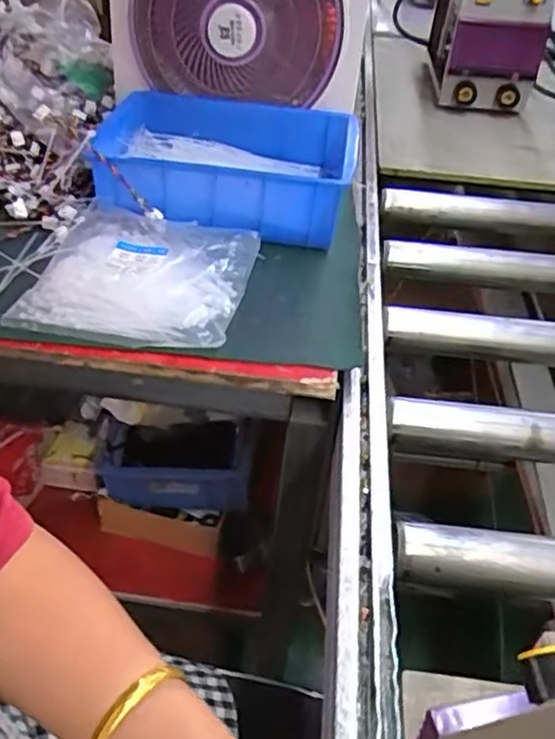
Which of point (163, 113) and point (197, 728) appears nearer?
point (197, 728)

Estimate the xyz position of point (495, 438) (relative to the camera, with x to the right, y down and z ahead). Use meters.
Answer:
(0.207, 0.065, 0.655)

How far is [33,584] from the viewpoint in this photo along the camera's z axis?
357mm

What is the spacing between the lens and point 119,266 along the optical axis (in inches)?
26.27

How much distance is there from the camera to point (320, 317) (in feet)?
2.280

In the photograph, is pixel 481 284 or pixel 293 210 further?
pixel 481 284

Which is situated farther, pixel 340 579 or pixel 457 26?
pixel 457 26

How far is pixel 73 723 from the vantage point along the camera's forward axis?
0.339 m

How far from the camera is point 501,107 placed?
3.921 ft

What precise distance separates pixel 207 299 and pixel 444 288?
36.7 centimetres

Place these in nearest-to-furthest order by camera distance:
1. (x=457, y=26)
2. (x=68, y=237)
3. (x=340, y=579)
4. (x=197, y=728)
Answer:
(x=197, y=728) < (x=340, y=579) < (x=68, y=237) < (x=457, y=26)

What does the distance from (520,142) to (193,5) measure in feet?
2.095

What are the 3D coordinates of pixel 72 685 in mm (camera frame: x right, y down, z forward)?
(-102, 157, 337)

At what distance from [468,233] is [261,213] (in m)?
0.369

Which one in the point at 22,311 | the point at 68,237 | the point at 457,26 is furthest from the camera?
the point at 457,26

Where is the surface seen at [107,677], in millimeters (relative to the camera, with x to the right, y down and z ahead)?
(-84, 152, 334)

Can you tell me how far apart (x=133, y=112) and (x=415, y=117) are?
59.2 cm

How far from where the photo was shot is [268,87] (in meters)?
0.913

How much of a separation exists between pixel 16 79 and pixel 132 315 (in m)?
0.438

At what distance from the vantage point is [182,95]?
0.881 m

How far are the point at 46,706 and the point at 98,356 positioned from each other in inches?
13.27

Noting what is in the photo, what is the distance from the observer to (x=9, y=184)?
79.4cm

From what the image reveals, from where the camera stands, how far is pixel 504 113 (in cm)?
122.9
